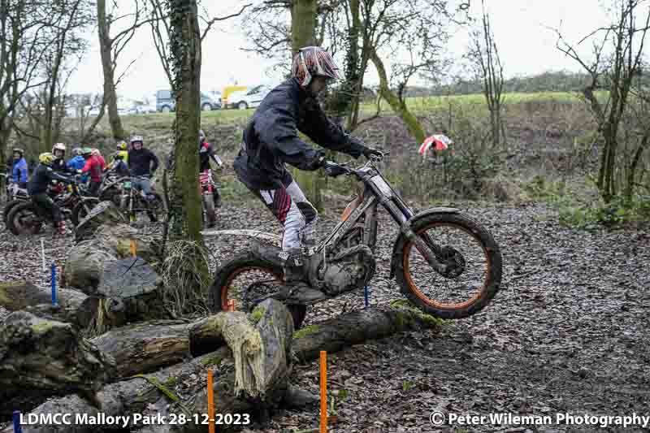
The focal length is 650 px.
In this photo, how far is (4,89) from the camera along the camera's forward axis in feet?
65.5

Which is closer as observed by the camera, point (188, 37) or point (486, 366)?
point (486, 366)

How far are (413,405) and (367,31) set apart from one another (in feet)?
40.8

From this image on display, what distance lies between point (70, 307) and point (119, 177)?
9697mm

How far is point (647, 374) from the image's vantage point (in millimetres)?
4730

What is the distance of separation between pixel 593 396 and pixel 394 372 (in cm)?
135

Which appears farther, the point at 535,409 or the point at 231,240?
the point at 231,240

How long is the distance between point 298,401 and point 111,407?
115 cm

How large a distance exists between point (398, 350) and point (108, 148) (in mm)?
24235

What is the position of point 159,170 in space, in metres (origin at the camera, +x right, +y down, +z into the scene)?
(-5.75, -1.61, 22.75)

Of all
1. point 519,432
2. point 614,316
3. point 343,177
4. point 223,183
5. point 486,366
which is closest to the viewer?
point 519,432

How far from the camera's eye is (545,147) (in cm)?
2780

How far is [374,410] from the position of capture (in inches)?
164

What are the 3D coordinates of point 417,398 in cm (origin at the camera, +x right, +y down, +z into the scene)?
(61, 120, 432)

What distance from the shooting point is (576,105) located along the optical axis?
2920cm

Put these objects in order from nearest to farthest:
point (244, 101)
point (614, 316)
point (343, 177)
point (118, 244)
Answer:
point (614, 316), point (118, 244), point (343, 177), point (244, 101)

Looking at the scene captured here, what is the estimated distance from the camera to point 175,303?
6.36 metres

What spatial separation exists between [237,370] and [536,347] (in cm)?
269

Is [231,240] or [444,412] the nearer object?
[444,412]

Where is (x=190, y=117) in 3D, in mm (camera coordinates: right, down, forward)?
(-1338, -986, 6516)

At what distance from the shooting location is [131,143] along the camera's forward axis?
15359 millimetres

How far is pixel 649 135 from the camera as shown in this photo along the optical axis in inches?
448

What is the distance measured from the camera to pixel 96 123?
74.3ft
